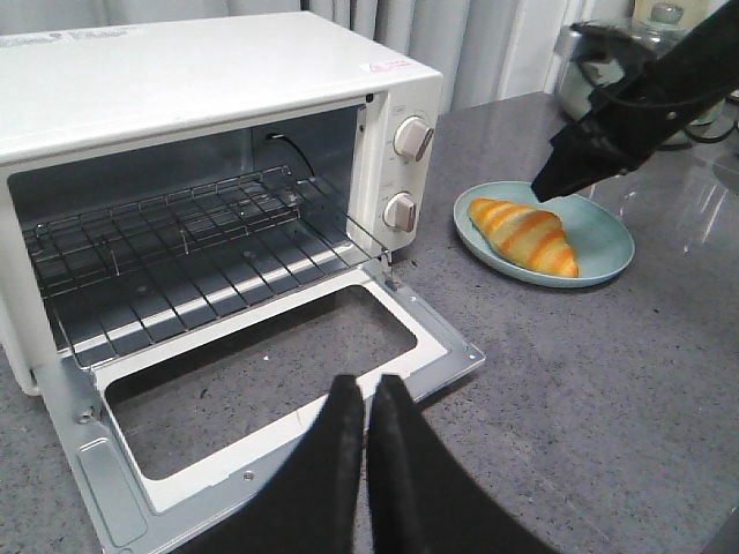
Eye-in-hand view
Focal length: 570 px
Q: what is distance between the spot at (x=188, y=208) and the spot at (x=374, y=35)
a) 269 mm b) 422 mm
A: b)
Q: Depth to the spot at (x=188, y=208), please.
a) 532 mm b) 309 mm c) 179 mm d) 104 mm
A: a)
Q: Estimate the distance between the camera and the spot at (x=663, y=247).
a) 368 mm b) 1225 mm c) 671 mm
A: c)
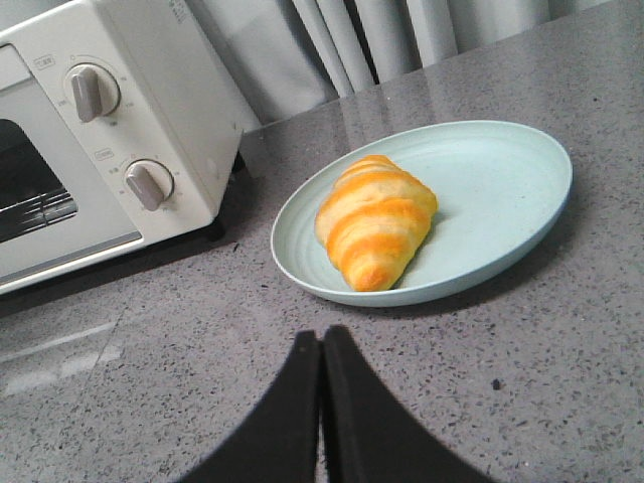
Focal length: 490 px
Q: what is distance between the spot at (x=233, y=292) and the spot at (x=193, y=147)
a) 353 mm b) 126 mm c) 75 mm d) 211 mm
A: b)
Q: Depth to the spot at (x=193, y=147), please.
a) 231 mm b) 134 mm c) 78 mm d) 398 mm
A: d)
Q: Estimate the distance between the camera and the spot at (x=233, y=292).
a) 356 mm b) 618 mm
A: a)
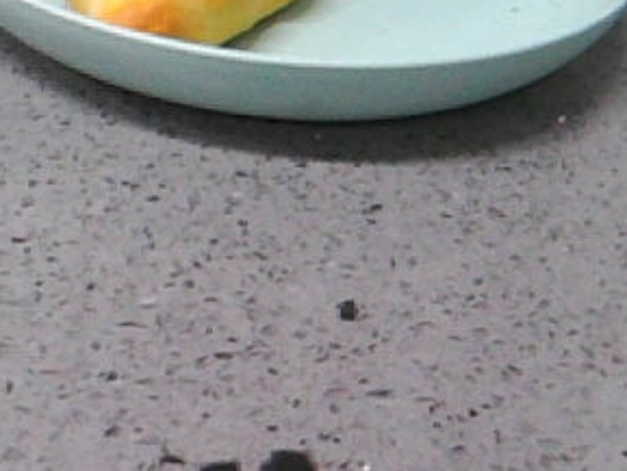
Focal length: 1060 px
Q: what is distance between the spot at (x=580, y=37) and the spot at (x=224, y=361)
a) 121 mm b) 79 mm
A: a)
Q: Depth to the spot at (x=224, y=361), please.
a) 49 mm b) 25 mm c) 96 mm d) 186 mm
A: d)
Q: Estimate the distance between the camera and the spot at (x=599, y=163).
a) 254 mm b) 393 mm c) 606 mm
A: a)
